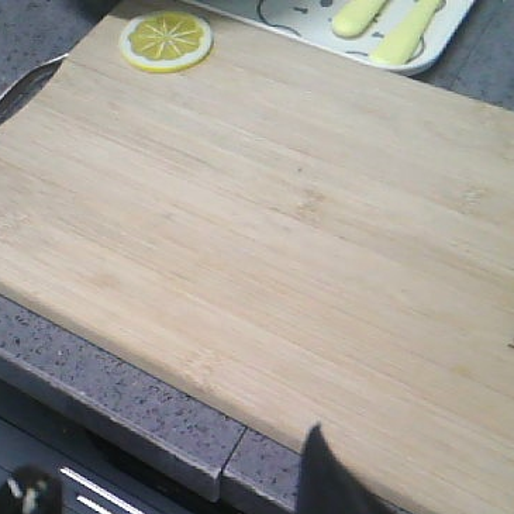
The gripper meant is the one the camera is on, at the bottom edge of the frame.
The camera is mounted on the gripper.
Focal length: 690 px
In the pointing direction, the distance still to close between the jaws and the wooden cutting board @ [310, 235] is 25.2 cm.
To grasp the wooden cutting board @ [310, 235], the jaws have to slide right.
